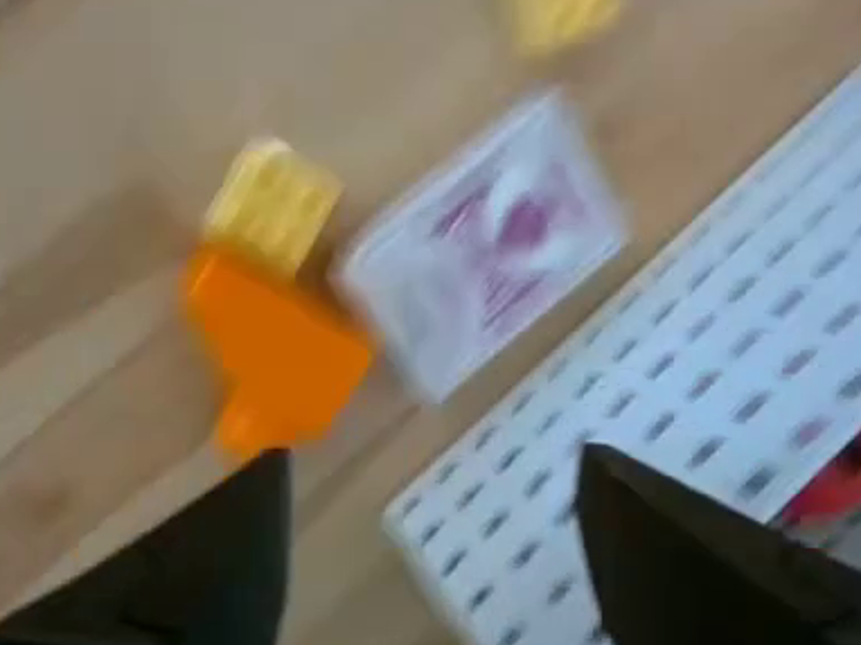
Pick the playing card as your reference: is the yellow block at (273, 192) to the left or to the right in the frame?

left

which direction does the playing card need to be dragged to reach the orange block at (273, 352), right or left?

left

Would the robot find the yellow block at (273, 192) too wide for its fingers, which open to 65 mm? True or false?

False.

